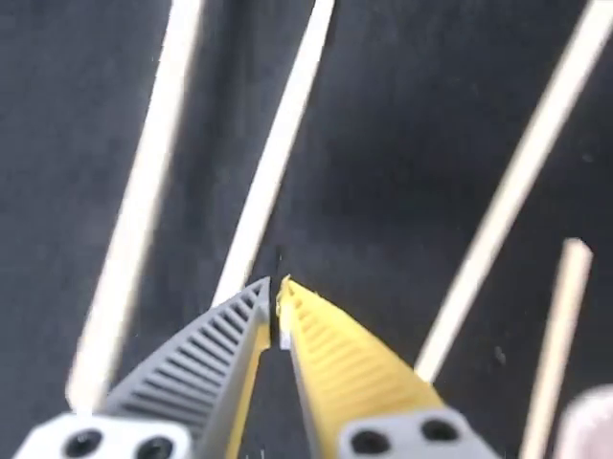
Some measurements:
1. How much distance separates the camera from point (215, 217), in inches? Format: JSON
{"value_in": 5.9}
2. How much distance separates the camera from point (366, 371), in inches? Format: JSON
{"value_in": 3.7}
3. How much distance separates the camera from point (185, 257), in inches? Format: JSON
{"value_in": 6.1}
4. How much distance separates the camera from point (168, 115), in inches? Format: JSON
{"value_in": 5.3}
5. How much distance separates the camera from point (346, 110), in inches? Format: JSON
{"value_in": 5.3}
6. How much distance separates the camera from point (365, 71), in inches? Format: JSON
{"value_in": 5.1}
